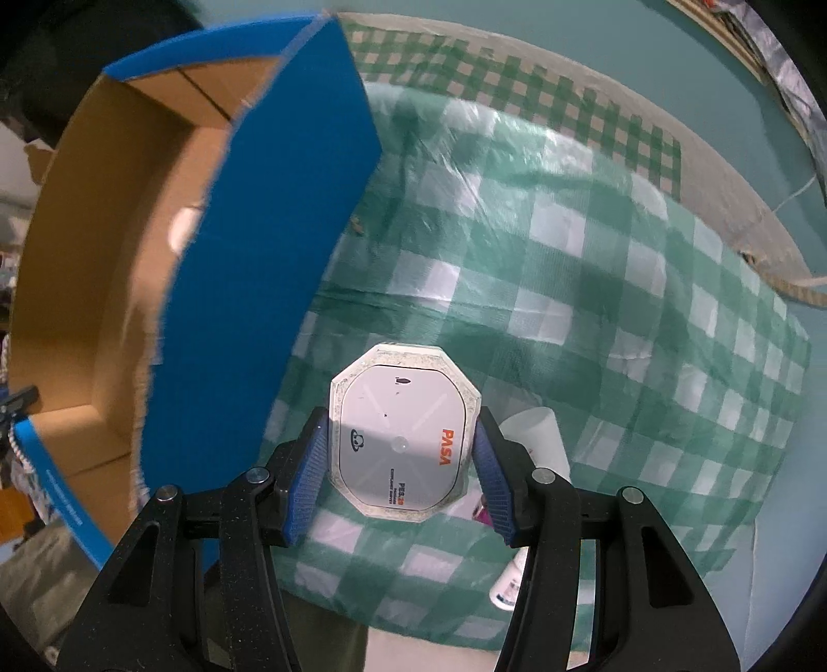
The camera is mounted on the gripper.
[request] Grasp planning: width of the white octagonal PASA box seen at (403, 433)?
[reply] 4.8 centimetres
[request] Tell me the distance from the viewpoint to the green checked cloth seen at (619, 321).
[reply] 16.1 centimetres
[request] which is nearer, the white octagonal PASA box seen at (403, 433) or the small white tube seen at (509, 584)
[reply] The white octagonal PASA box
